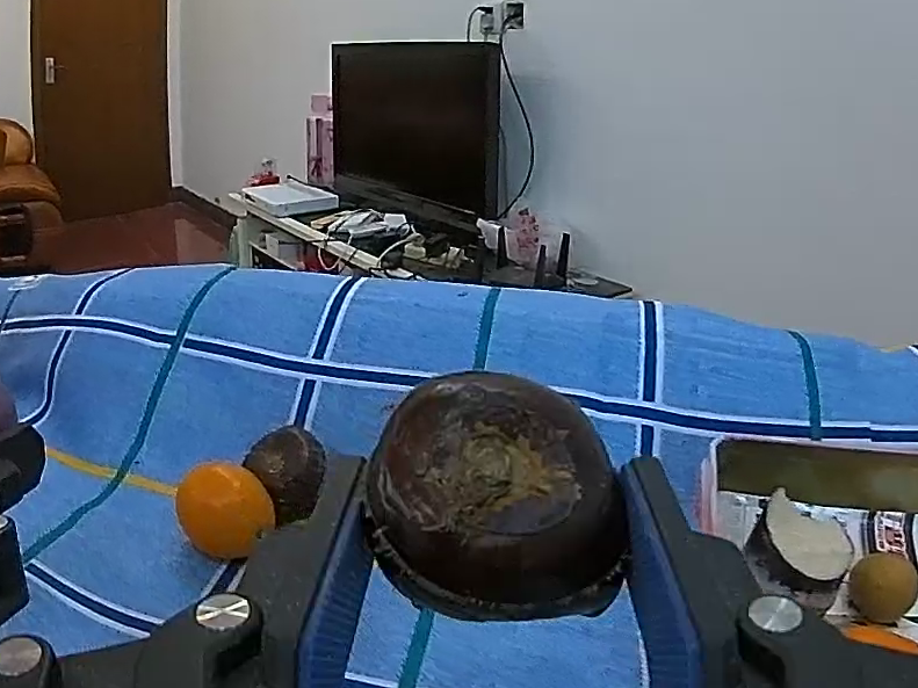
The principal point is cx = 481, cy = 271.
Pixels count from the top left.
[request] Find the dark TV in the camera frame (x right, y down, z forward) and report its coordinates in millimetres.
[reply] (-207, -512, 1913)
